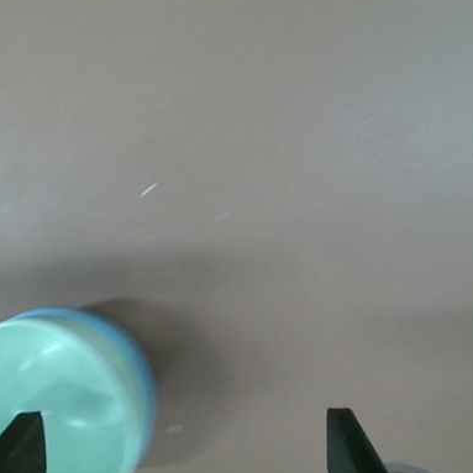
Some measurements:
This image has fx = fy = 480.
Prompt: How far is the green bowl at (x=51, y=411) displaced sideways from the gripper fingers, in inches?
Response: Left 4.1 in.

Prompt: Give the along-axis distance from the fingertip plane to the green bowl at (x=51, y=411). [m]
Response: About 0.163 m.

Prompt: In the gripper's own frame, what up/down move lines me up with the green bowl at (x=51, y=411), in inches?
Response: Down 3.1 in.

